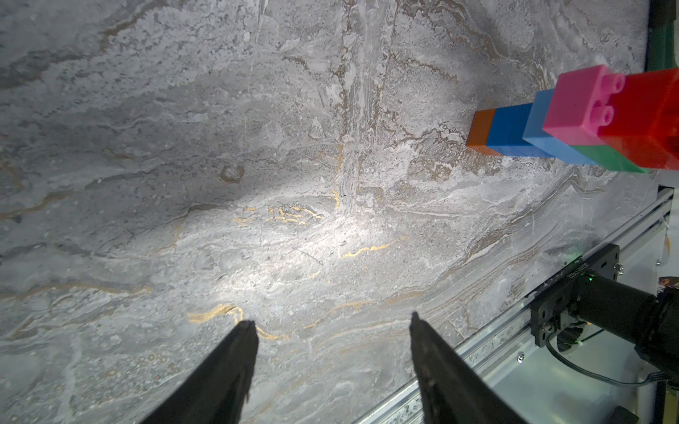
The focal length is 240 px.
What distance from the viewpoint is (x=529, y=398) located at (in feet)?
1.161

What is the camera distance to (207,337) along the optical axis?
164 mm

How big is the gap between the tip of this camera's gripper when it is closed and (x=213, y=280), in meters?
0.104

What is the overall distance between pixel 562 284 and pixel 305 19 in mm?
429

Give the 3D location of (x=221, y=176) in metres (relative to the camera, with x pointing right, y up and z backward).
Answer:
(-0.072, 0.015, -0.151)

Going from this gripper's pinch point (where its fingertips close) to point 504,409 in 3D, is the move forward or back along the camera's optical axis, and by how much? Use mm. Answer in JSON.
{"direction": "back", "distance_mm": 39}

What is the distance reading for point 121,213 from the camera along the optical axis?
0.134 metres

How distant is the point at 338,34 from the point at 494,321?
33.7 cm

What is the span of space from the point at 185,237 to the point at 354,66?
0.514 feet

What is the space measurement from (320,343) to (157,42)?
22.3 cm

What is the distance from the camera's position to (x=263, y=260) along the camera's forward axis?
0.170 metres

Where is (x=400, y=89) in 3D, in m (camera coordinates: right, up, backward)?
(0.052, 0.082, -0.188)

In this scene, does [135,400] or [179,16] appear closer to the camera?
[179,16]

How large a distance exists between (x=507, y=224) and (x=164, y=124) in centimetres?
32.8

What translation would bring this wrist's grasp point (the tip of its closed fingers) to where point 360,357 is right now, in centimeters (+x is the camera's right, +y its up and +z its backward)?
(2.4, -8.5, -12.5)

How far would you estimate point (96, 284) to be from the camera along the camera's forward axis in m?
0.136

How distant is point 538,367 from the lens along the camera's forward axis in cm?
34.8

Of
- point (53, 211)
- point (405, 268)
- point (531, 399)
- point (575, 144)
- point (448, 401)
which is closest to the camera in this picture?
point (448, 401)

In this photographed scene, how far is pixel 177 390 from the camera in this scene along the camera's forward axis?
62mm

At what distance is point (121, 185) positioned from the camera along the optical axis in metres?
0.132

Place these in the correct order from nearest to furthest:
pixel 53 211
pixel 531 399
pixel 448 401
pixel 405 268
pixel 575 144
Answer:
pixel 448 401 < pixel 53 211 < pixel 575 144 < pixel 405 268 < pixel 531 399

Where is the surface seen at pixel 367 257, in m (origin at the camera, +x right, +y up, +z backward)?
(0.028, -0.045, -0.204)

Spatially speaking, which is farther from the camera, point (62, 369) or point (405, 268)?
point (405, 268)

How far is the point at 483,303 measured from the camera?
0.907 feet

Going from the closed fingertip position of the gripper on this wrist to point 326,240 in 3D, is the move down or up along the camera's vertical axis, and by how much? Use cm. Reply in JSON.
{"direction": "up", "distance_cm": 2.2}

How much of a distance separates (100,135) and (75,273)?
73 mm

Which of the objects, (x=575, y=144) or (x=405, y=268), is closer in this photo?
(x=575, y=144)
